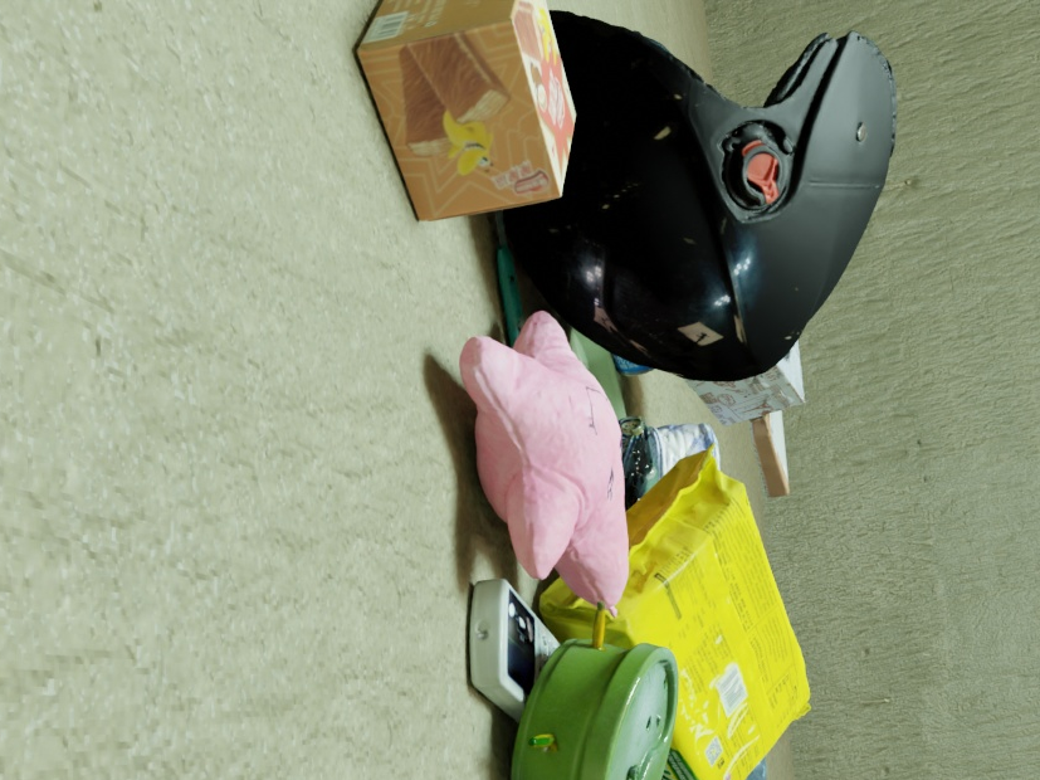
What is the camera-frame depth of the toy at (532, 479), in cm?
65.8
